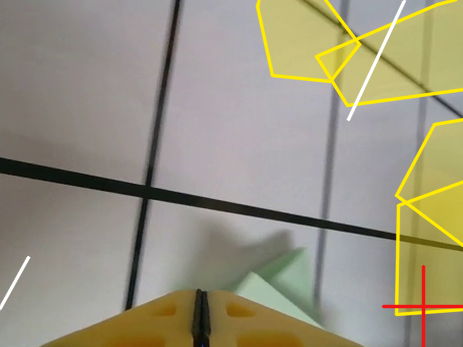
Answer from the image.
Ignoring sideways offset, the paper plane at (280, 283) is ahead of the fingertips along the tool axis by 2.4 in.
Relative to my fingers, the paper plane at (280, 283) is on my right.
